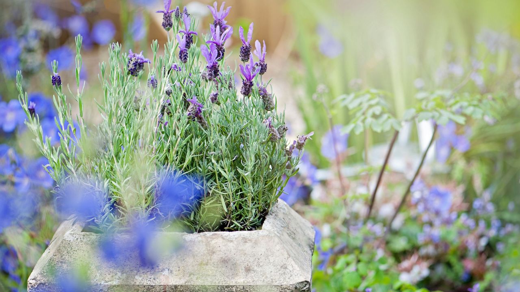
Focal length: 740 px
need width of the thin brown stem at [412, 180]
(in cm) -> ~0.5 cm
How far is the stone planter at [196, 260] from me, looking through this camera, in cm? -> ~75.7 cm
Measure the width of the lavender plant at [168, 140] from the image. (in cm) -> ~29.9 cm
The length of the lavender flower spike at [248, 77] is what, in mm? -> ~42 mm
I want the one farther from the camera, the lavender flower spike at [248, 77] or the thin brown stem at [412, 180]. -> the thin brown stem
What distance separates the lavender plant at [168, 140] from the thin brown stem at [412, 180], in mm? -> ~465 mm
